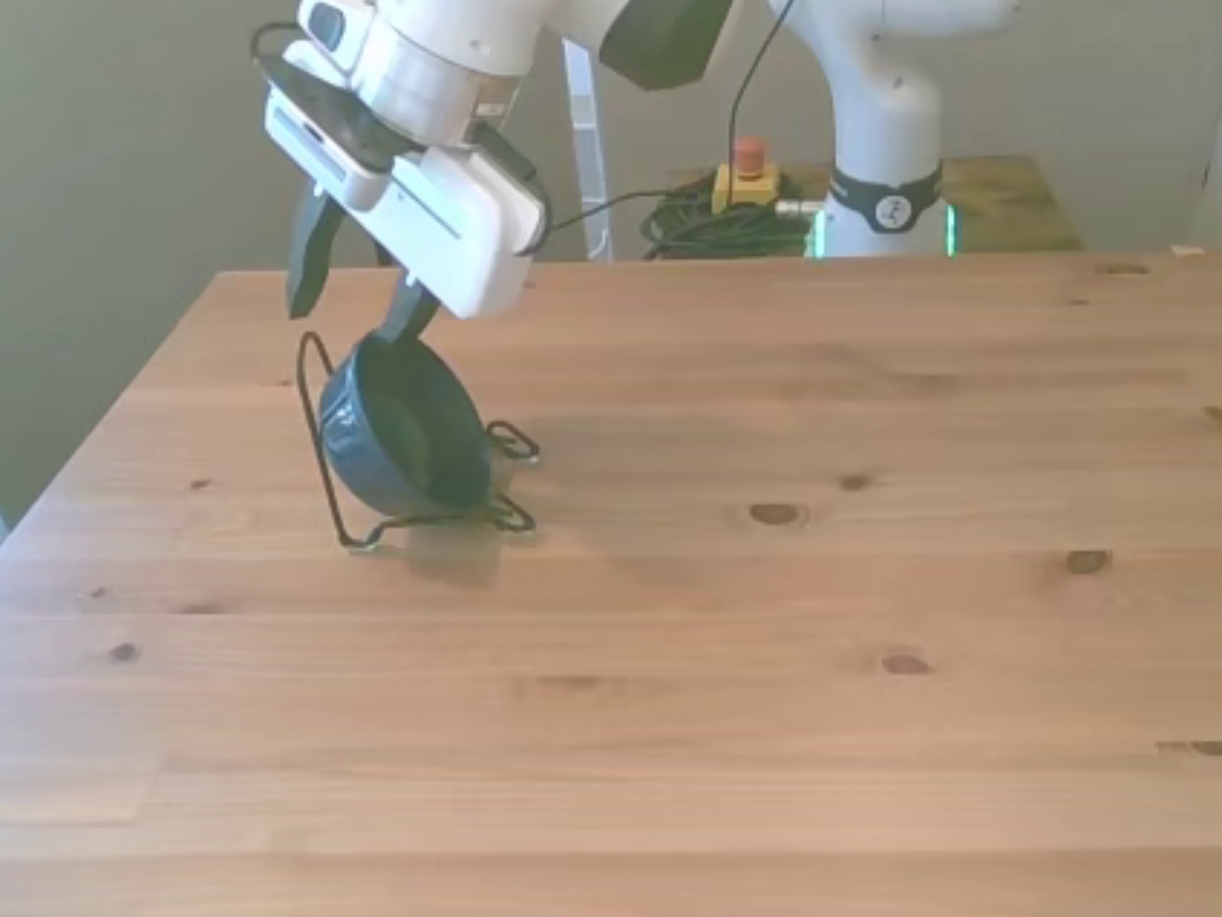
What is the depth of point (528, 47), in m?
0.60
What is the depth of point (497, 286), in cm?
61.7
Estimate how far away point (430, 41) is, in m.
0.57
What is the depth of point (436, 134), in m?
0.60
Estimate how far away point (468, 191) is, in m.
0.60
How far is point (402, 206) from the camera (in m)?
0.63
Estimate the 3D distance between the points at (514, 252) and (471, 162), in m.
0.05
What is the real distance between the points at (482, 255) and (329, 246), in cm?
15.6
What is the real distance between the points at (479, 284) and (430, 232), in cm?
4.3
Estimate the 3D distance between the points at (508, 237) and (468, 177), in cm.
3.8
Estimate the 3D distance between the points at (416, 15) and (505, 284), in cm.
14.7
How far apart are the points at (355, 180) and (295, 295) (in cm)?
10.8
